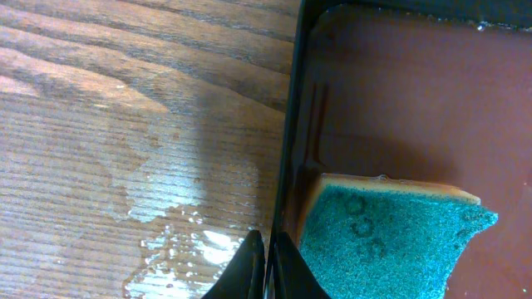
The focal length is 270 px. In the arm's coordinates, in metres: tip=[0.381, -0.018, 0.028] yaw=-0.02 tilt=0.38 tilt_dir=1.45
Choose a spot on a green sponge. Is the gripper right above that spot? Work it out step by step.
Green sponge: pixel (386, 236)
Where the gripper would land: (263, 211)
Offset right in the image ≈ 0.043 m
Offset up in the image ≈ 0.003 m
Image right, in the arm's axes = (cos(yaw), sin(yaw)) = (cos(-0.02), sin(-0.02)) = (1.000, -0.020)
Image up, in the arm's axes = (-sin(yaw), cos(yaw)) = (0.020, 1.000)
Move = offset right × image right + offset up × image up = 0.043 × (1.000, -0.020) + 0.003 × (0.020, 1.000) = (0.043, 0.002) m
Target = tip + move = (0.381, -0.018) + (0.043, 0.002) = (0.424, -0.016) m
Distance to move = √(0.043² + 0.002²) = 0.043 m
Lined up (within 0.02 m)? 0.043 ≥ 0.02, so no
